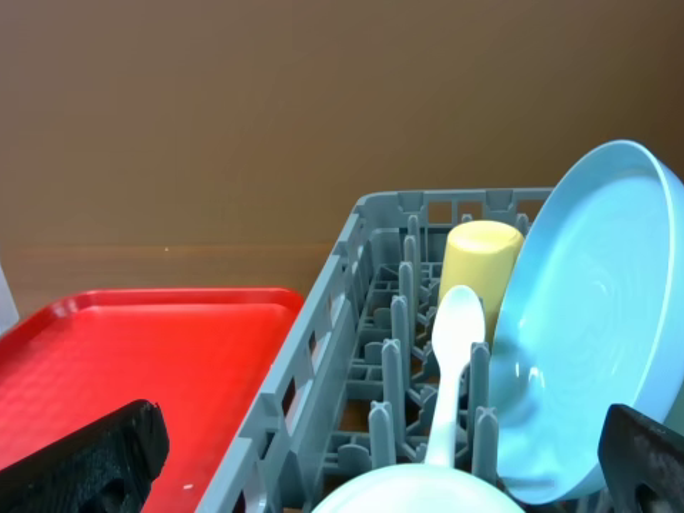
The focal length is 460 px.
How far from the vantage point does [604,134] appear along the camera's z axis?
0.53 m

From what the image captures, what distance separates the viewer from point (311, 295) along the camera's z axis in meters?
0.31

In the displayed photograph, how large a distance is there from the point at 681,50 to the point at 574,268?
38.4cm

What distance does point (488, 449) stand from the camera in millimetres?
225

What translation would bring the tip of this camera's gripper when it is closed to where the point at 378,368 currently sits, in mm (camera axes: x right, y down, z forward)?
(21, 52, 264)

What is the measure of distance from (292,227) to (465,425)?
1.428 ft

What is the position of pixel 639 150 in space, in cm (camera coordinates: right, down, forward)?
(13.3, -4.8, 19.5)

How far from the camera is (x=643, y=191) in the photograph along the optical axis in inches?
8.33

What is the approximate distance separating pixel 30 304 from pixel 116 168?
0.694 ft

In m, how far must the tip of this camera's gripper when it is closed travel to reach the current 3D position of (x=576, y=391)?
0.19

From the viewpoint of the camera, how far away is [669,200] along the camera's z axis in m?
0.16

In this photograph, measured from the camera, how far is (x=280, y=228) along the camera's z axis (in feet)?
2.18

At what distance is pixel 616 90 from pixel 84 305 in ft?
2.14

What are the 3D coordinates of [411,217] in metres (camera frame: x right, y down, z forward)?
(0.071, -0.040, 0.464)

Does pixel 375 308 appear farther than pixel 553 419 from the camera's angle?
Yes

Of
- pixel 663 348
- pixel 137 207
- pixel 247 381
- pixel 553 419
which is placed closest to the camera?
pixel 663 348

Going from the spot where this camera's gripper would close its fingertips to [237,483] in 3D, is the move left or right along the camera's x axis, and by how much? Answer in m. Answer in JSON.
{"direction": "left", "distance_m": 0.047}

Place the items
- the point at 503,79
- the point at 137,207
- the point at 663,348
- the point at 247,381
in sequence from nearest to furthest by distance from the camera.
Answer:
1. the point at 663,348
2. the point at 247,381
3. the point at 503,79
4. the point at 137,207

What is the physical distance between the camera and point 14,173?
70.6 cm

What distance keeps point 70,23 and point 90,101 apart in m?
0.09

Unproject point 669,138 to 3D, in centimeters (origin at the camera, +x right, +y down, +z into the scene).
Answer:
(38.8, -14.0, 51.4)

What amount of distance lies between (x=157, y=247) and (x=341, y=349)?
0.45 metres

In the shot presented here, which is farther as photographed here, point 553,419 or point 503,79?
point 503,79

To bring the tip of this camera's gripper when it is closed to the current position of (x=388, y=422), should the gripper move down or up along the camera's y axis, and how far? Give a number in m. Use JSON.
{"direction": "down", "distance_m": 0.052}

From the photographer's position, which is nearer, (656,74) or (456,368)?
(456,368)

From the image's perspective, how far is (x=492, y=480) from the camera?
0.23m

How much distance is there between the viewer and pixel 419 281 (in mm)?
463
